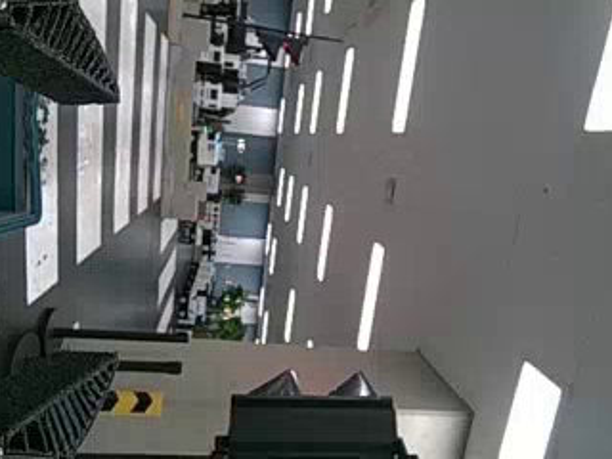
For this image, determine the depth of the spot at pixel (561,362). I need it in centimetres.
Around 203.4 centimetres.
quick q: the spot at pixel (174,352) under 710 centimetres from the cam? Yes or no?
Yes.
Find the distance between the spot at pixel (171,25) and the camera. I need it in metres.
Estimated at 5.597 metres.
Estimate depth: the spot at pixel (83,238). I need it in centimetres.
It's roughly 303.3 centimetres from the lens.
